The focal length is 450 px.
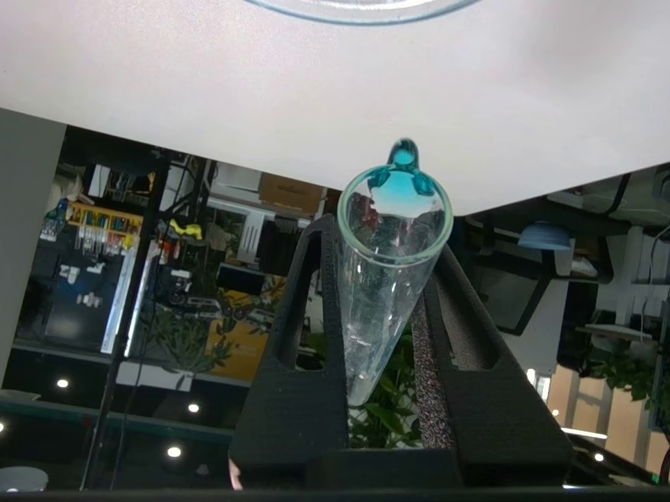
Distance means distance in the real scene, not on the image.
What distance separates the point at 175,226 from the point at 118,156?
1.434ft

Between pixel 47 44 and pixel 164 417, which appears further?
pixel 164 417

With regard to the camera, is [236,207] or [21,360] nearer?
[236,207]

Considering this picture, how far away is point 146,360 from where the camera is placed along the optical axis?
10.984 ft

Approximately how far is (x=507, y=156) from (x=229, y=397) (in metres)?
3.795

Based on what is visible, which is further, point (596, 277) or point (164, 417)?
point (164, 417)

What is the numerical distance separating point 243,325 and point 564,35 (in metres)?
3.353

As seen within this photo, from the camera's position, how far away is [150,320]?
3253 mm

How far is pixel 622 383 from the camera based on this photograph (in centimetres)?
298.3

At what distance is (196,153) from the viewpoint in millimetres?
463

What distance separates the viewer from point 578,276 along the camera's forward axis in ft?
7.631

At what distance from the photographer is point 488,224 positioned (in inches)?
78.01

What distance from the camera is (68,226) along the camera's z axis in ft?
7.345

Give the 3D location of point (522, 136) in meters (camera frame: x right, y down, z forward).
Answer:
(0.104, -0.064, 0.249)

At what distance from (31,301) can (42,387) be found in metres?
0.681

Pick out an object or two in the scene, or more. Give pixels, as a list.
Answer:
- blue pigment test tube (380, 293)

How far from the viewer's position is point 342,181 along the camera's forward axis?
1.483 ft

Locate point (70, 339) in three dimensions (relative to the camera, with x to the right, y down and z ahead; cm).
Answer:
(-197.1, 65.7, 332.8)
